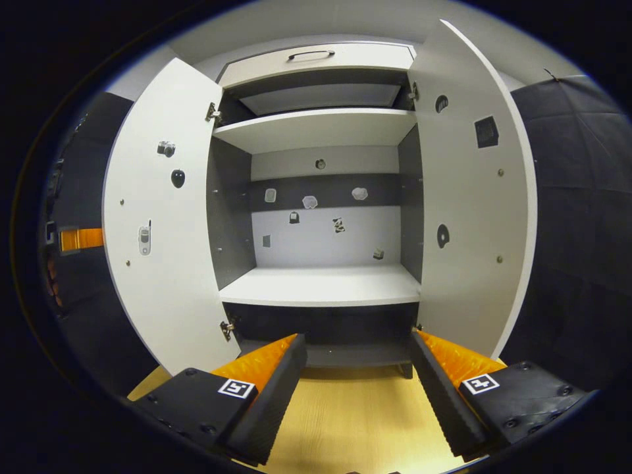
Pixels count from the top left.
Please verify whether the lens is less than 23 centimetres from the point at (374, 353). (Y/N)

N

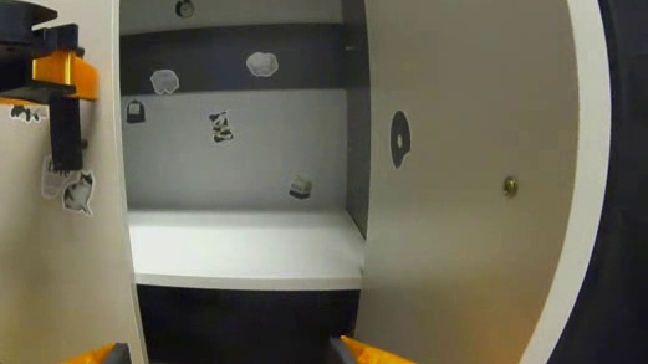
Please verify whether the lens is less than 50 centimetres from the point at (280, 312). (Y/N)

N

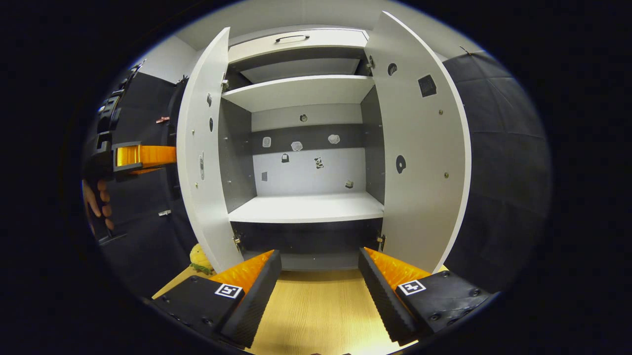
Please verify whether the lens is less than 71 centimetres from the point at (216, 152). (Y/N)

Y

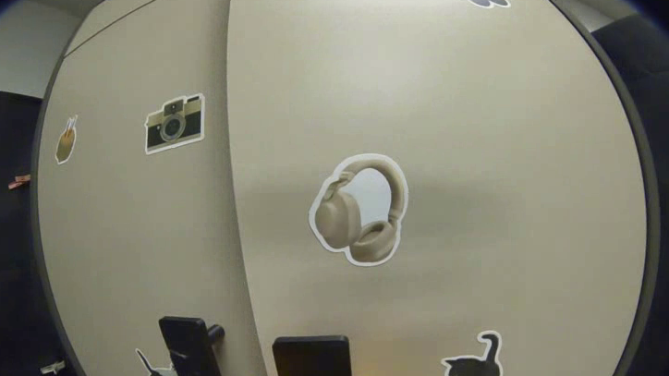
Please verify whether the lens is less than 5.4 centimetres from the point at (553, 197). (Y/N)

N

